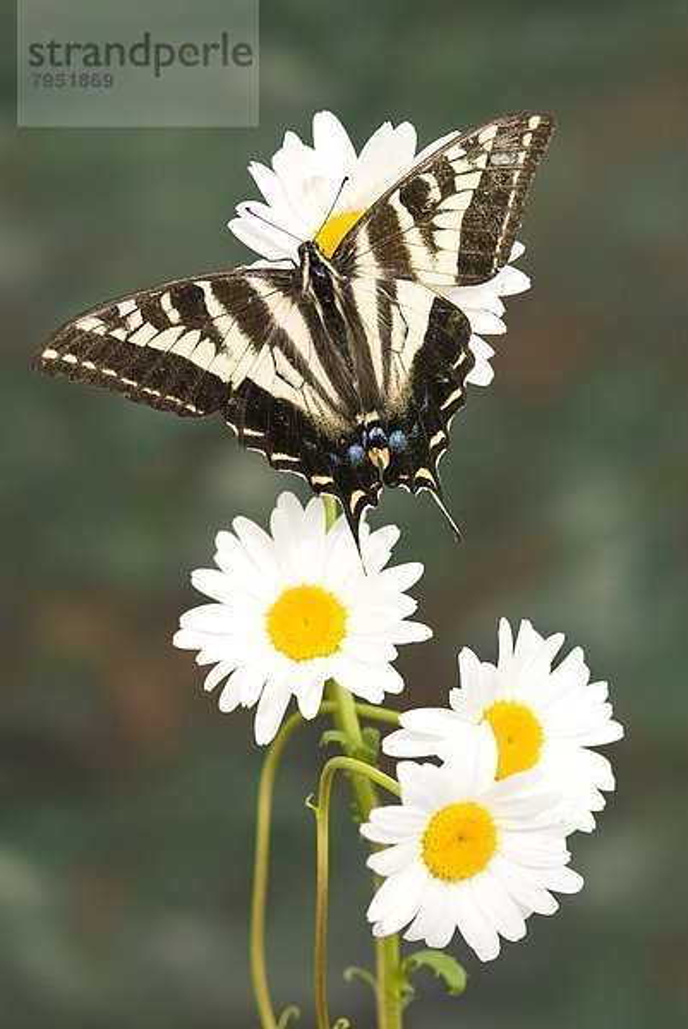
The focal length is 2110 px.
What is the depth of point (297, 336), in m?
0.30
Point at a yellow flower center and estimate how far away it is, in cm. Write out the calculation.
Pixel: (306, 623)
Edges: (268, 625), (345, 621)
Size in pixels = √((345 - 268)² + (625 - 621)²) = 77 px
Physical size ≈ 1.1 cm
Distance = focal length × physical size / size in pixels = 2110 × 1.1 / 77 = 30.1 cm
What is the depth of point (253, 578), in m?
0.30
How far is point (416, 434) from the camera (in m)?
0.30
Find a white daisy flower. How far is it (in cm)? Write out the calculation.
Pixel: (328, 225)
Edges: (253, 163), (503, 307)
Size in pixels = √((503 - 253)² + (307 - 163)²) = 289 px
Physical size ≈ 4.1 cm
Distance = focal length × physical size / size in pixels = 2110 × 4.1 / 289 = 29.9 cm
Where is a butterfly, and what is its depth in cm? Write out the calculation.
Pixel: (333, 328)
Edges: (50, 374), (519, 225)
Size in pixels = √((519 - 50)² + (374 - 225)²) = 492 px
Physical size ≈ 7.0 cm
Distance = focal length × physical size / size in pixels = 2110 × 7.0 / 492 = 30.0 cm
